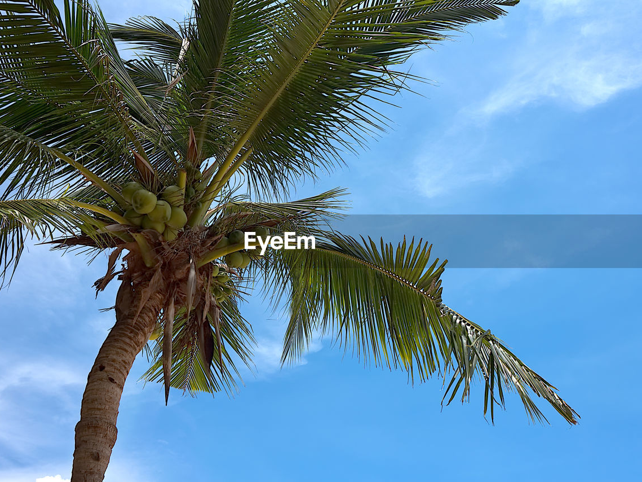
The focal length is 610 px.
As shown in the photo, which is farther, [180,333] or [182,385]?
[182,385]

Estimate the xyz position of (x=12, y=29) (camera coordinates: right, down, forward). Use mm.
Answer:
(-2083, -1424, 4152)

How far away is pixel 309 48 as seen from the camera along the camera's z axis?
4.05 meters

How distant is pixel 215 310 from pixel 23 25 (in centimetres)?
249

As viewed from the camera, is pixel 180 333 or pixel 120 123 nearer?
pixel 120 123

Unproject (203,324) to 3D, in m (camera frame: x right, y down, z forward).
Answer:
(-0.96, 0.68, 4.97)

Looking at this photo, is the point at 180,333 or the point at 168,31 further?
the point at 168,31

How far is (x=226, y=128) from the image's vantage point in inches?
183

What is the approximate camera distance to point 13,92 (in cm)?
464

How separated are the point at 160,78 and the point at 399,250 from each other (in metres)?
3.57

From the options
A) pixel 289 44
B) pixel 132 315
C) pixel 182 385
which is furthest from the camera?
pixel 182 385

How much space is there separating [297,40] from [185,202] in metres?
1.52

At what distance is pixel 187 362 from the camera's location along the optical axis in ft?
21.5

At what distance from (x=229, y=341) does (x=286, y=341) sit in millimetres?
627

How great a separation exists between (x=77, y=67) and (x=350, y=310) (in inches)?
119

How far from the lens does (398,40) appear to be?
13.5 ft

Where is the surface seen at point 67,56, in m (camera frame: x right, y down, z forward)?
(-1.78, -1.30, 4.32)

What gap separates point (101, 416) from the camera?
423 cm

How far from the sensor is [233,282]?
5.59m

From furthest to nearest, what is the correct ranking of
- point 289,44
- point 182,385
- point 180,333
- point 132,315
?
point 182,385, point 180,333, point 132,315, point 289,44

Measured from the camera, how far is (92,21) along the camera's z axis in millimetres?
4380

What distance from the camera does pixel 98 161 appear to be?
16.3 feet

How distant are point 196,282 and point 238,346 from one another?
1.91m
